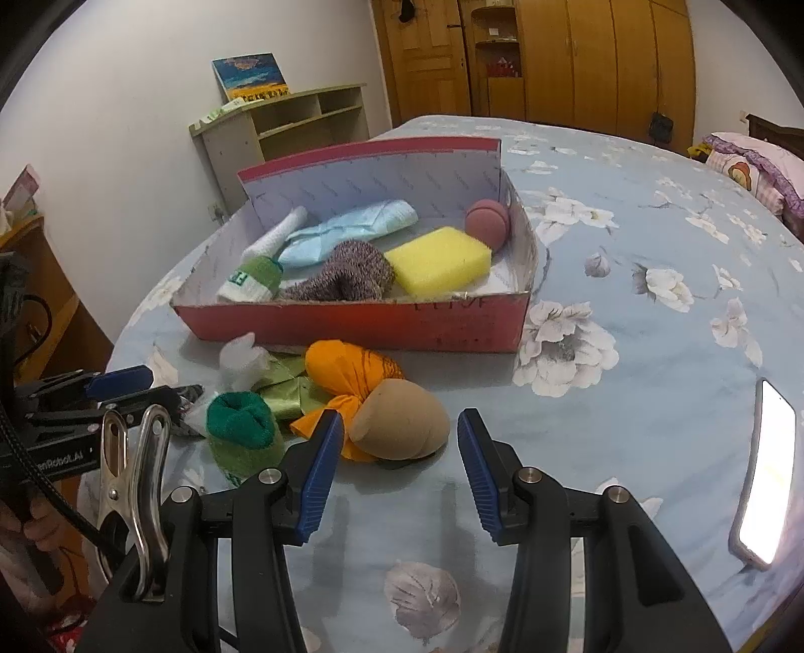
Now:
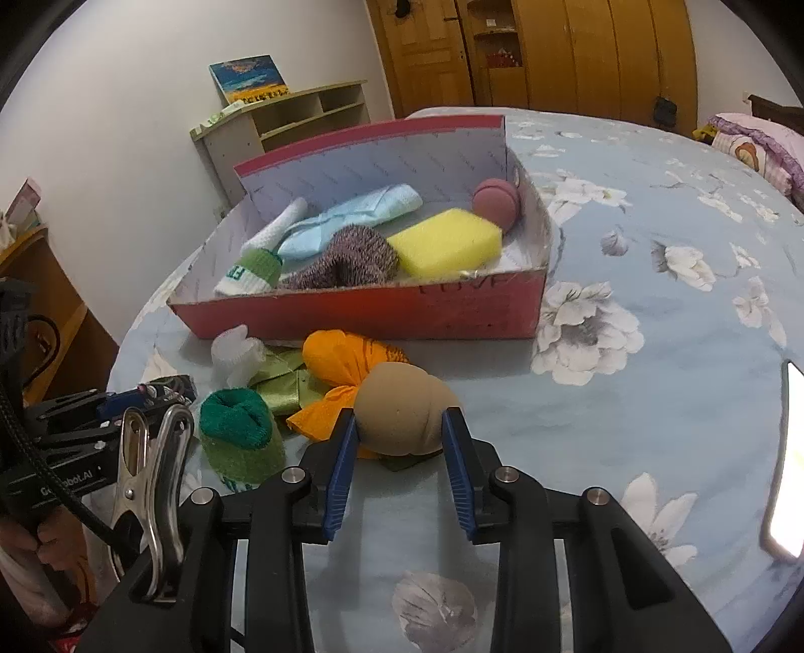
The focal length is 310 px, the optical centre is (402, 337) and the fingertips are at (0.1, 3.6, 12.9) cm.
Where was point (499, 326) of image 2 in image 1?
[485, 341]
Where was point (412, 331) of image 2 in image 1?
[405, 343]
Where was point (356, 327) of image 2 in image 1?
[352, 337]
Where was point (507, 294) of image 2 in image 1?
[493, 314]
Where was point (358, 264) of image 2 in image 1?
[358, 280]
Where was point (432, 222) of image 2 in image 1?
[427, 240]
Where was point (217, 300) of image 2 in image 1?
[221, 305]
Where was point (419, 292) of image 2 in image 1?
[414, 309]
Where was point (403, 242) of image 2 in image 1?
[399, 258]
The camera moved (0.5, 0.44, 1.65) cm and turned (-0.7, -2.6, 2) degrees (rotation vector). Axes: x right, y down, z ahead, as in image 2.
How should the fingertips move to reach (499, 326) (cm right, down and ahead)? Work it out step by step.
In image 1: (485, 341)
Lens distortion: small
Without the rotation = (485, 341) rotated by (0.7, 2.6, -2) degrees = (500, 334)
Parallax in y = 334 - 326 = 8 px, too small to triangulate
Depth by eye ≈ 16.6 cm
Right of the camera ≈ 5.4 cm
Down from the camera ≈ -0.6 cm
Offset = (right, down, depth) - fingertips = (5.4, -0.6, 16.6) - (0.1, 3.6, 12.9) = (5.3, -4.2, 3.7) cm
Would closing now pinch that exact spot? no
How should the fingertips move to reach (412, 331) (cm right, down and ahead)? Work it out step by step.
In image 1: (405, 343)
Lens distortion: small
Without the rotation = (405, 343) rotated by (0.7, 2.6, -2) degrees = (419, 339)
Parallax in y = 339 - 331 = 8 px, too small to triangulate
Depth by eye ≈ 17.8 cm
Right of the camera = (x - centre x) · depth / focal length = (412 - 402) · 17.8 / 310 = 0.6 cm
Down from the camera = (y - centre y) · depth / focal length = (331 - 337) · 17.8 / 310 = -0.3 cm
Offset = (right, down, depth) - fingertips = (0.6, -0.3, 17.8) - (0.1, 3.6, 12.9) = (0.5, -3.9, 4.9) cm
Would closing now pinch that exact spot? no
